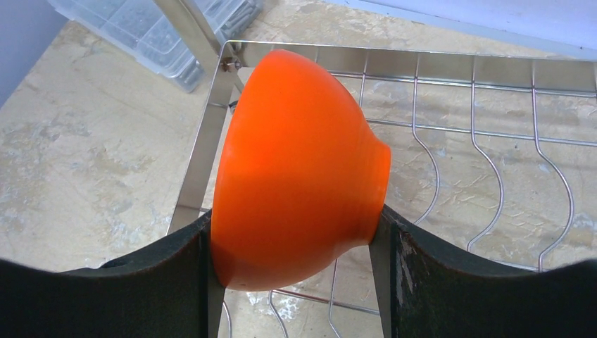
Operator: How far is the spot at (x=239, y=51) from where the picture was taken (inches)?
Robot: 9.1 inches from the camera.
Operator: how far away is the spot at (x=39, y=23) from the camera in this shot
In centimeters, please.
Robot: Around 36.6 centimeters.
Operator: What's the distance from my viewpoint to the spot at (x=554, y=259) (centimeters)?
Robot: It's about 21.5 centimeters away.
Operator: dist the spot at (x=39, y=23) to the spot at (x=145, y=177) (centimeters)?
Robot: Approximately 26.8 centimeters.
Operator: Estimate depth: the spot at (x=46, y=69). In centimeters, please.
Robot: About 34.3 centimeters.
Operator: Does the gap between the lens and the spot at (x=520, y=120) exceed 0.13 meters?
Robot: yes
